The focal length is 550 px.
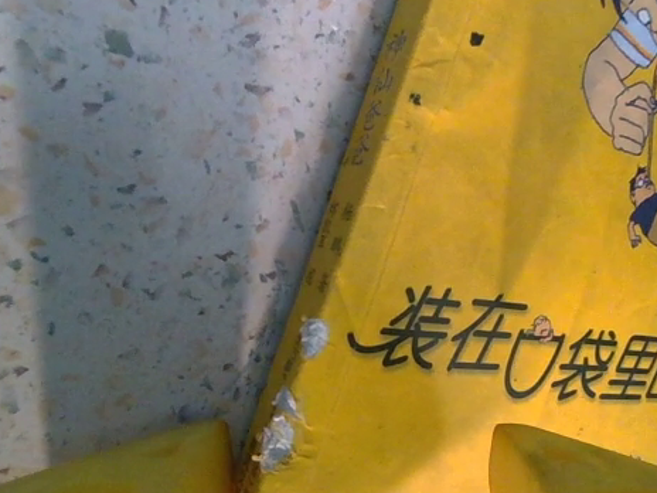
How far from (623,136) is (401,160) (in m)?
0.05

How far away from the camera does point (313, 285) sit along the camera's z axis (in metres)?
0.09

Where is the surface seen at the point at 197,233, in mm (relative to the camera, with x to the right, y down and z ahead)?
(-21, -2, 88)

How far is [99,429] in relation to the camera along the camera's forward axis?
86mm

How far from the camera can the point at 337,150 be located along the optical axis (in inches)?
3.78

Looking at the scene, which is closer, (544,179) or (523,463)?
(523,463)

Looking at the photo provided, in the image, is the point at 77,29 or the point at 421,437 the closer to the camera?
the point at 77,29

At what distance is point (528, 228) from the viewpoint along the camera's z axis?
10.1cm

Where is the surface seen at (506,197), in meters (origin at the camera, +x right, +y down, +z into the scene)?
(0.032, -0.009, 0.097)

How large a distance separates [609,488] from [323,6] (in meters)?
0.08

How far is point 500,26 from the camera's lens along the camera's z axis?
92mm

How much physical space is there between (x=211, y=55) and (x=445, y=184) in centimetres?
4.2

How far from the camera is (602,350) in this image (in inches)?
4.51

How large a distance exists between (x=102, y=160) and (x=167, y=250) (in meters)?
0.02

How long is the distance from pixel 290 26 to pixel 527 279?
0.203 feet

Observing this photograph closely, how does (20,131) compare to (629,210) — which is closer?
(20,131)

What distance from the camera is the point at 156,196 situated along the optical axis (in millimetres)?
84

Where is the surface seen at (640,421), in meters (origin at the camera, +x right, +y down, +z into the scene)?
(0.072, 0.040, 0.123)

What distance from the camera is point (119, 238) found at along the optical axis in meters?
0.08

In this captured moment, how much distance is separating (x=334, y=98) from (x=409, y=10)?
1.9cm

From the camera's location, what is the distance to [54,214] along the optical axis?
0.08 m
